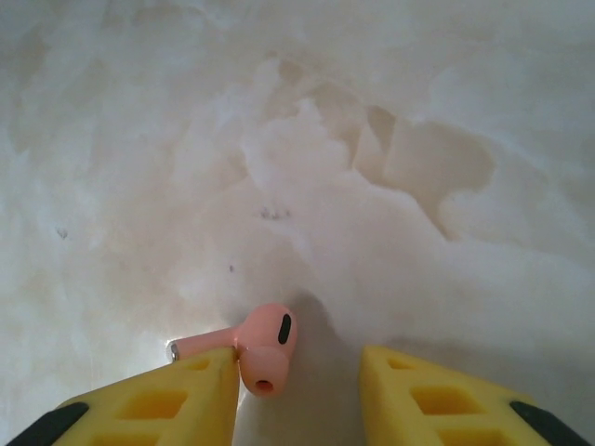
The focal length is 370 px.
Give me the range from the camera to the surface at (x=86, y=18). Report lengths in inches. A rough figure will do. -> About 6 inches
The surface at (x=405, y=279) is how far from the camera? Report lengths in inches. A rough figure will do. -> About 4 inches
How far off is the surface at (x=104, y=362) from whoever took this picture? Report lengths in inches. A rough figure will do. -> About 5 inches
